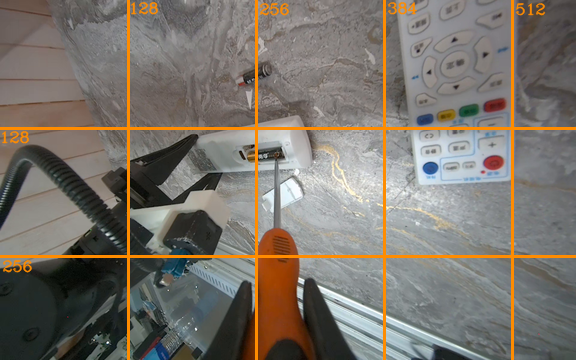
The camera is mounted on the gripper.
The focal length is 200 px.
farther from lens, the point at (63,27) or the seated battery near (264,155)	The point at (63,27).
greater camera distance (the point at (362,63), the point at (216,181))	The point at (216,181).
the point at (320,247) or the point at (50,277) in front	The point at (50,277).
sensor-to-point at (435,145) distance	13.3 cm.
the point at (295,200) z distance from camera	23.7 cm.
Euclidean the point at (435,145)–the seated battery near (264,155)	14.0 cm.
